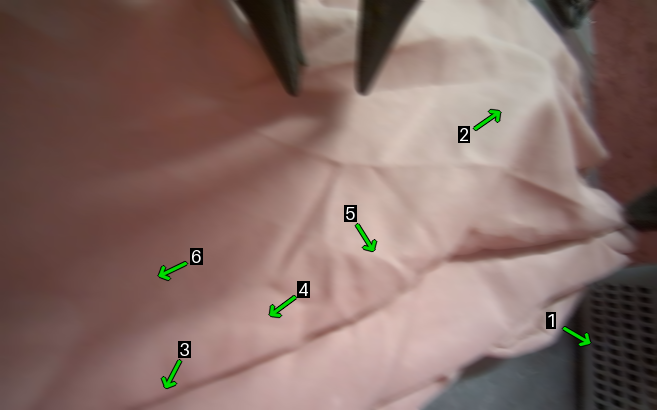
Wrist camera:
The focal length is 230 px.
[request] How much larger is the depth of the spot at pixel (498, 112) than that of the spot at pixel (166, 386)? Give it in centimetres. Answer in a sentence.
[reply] The gap is 4.2 cm.
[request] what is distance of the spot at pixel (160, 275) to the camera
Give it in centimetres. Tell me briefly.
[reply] Around 8.0 cm.
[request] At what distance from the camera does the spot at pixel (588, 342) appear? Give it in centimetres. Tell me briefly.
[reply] Approximately 30.4 cm.
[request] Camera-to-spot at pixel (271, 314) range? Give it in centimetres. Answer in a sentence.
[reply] That's 8.4 cm.
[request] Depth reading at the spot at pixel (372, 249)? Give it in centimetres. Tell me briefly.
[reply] Close to 9.4 cm.
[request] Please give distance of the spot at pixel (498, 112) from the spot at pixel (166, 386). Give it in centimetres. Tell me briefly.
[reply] Roughly 17.5 cm in a straight line.
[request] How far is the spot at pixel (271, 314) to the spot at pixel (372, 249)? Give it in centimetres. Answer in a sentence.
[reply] It's about 4.5 cm.
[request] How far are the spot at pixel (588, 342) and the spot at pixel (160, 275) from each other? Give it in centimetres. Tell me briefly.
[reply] Close to 47.8 cm.
